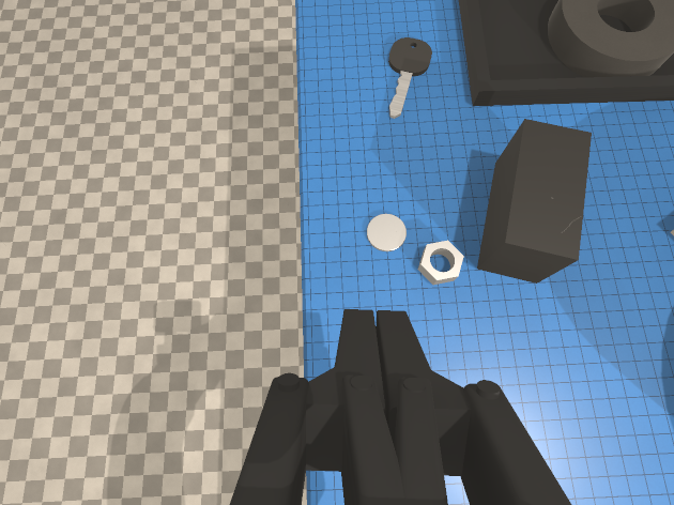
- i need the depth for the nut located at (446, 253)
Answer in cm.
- 22.5 cm
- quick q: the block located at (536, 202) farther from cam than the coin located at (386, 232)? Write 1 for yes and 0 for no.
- 0
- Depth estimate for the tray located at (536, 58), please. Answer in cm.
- 26.3 cm
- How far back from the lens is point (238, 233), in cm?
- 92.6 cm
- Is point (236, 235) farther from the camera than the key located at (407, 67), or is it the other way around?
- Point (236, 235)
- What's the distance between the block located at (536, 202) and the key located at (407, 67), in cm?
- 12.2 cm
